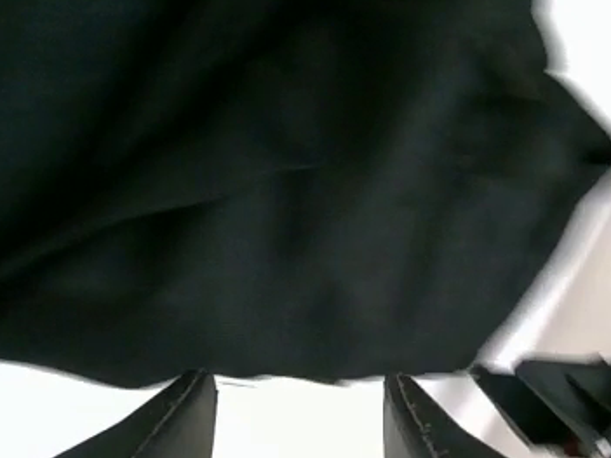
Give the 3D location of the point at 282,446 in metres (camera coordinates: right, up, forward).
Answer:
(-0.013, -0.124, 0.379)

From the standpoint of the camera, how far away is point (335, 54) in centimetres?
22.7

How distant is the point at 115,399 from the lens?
9.69 inches

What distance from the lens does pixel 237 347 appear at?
0.792ft

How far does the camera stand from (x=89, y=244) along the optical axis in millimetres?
188

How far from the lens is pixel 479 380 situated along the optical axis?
56.8 cm

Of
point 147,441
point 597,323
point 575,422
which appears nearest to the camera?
point 147,441

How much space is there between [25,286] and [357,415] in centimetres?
31.2

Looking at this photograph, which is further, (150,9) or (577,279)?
(577,279)

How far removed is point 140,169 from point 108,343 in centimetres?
5.4

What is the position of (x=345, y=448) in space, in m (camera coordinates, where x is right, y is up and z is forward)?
(0.028, -0.152, 0.461)

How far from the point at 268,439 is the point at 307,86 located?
0.21 metres

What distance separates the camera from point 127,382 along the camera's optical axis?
217 mm

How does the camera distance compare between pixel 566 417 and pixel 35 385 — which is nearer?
pixel 35 385

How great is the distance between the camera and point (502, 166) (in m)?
0.34

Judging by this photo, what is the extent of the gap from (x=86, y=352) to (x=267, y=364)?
82 mm

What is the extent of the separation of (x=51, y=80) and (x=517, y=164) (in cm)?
24.7

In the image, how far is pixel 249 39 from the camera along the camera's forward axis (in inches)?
8.22

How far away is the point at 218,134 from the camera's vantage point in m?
0.20

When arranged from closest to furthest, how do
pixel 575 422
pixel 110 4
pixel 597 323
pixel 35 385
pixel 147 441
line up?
pixel 147 441
pixel 110 4
pixel 35 385
pixel 575 422
pixel 597 323

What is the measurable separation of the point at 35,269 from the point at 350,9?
0.13 metres

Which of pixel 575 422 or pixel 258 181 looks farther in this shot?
pixel 575 422

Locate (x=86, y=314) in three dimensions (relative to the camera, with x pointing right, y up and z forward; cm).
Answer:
(-6.2, -2.4, 19.1)
